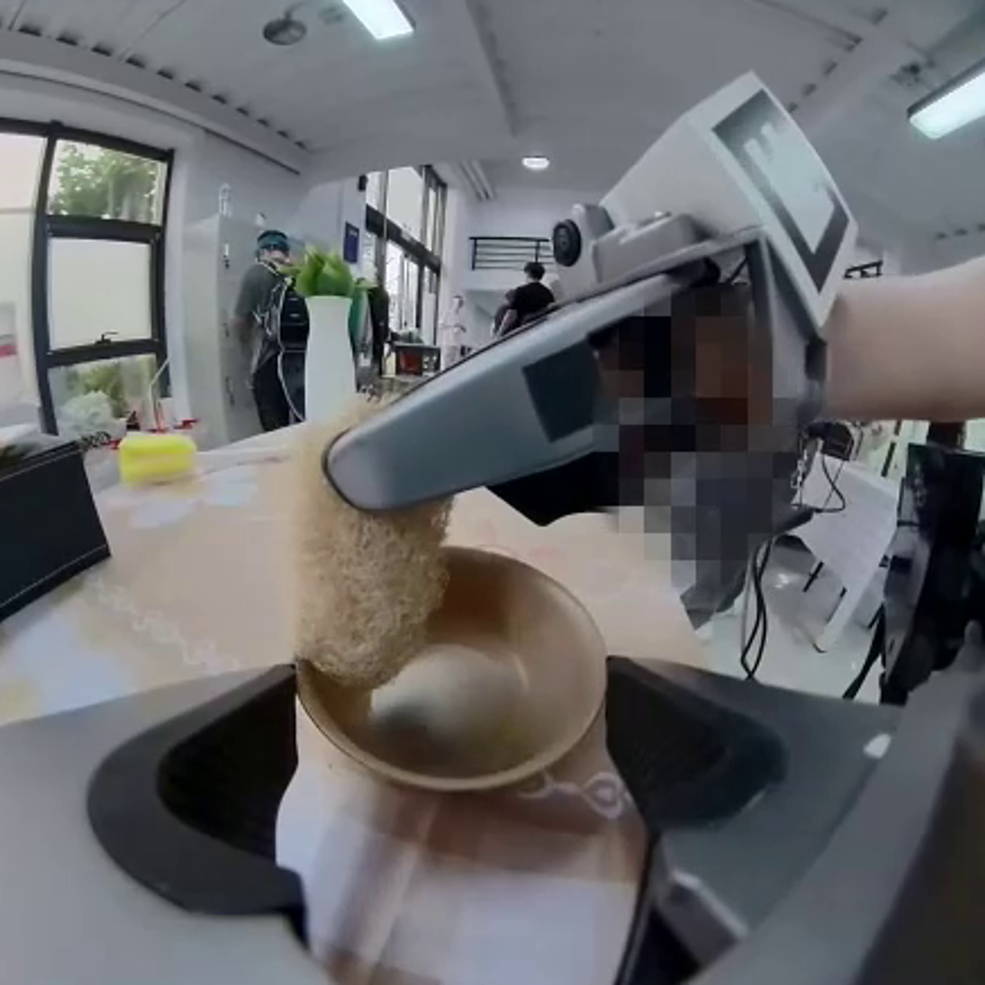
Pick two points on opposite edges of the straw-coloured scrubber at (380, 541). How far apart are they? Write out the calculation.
True size ≈ 5.6 cm
Edges: (292, 541), (443, 541)
Size in the image = 443 - 292 = 151 px
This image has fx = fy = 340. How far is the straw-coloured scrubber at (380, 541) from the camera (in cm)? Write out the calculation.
Depth = focal length × true size / size in the image = 340 × 5.6 / 151 = 12.6 cm
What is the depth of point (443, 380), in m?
0.097
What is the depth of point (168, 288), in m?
1.758
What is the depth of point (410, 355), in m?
4.088
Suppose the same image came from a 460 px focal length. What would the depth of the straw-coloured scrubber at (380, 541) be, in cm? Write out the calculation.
Depth = focal length × true size / size in the image = 460 × 5.6 / 151 = 17.1 cm
